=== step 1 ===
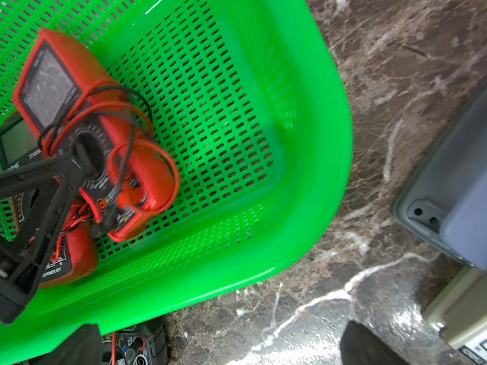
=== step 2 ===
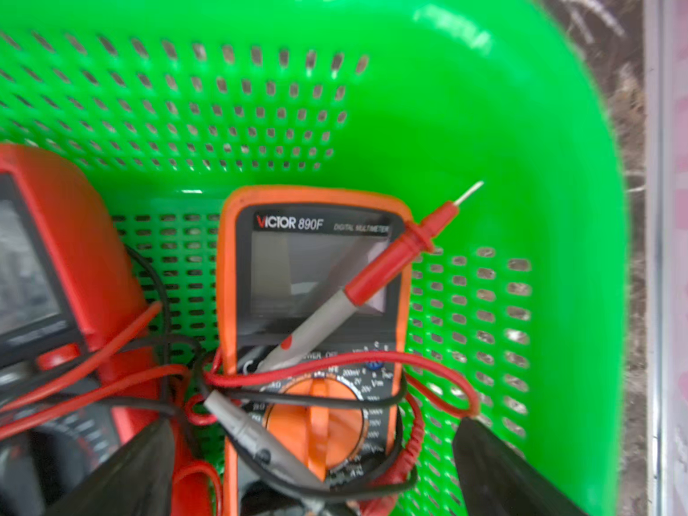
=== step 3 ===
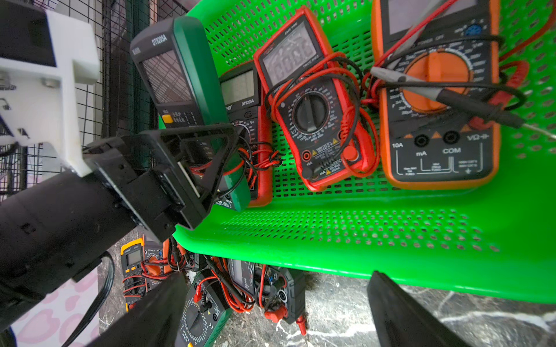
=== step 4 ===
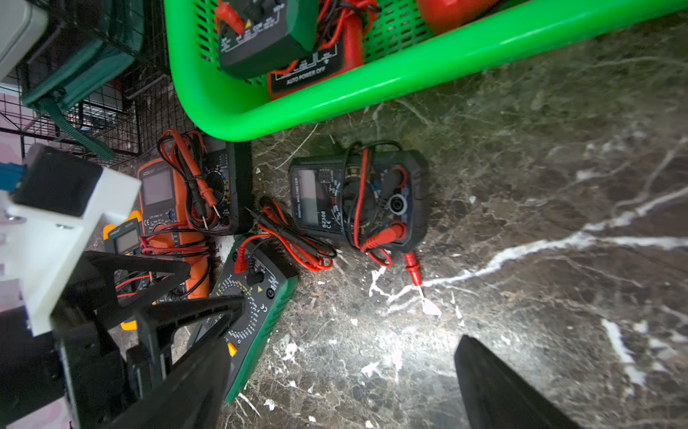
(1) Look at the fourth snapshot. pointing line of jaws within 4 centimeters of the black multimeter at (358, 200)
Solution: Yep.
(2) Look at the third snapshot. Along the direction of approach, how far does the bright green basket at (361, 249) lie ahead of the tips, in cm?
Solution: 3.7 centimeters or so.
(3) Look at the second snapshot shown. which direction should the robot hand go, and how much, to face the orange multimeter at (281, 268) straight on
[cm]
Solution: 1.3 centimeters to the left and 3.6 centimeters up, roughly.
